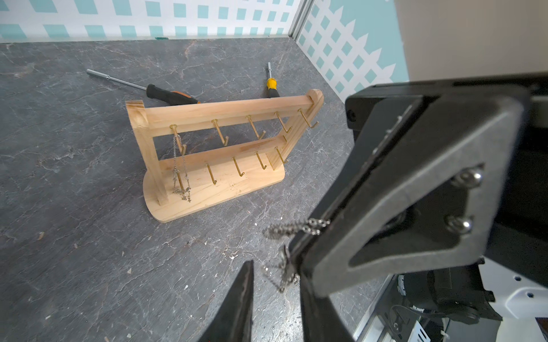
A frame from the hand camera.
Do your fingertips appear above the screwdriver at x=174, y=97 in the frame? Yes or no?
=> No
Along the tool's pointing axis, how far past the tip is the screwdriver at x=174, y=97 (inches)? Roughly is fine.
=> 13 inches
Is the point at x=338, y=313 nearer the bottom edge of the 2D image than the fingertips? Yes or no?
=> Yes
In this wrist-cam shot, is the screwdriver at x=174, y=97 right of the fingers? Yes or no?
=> No
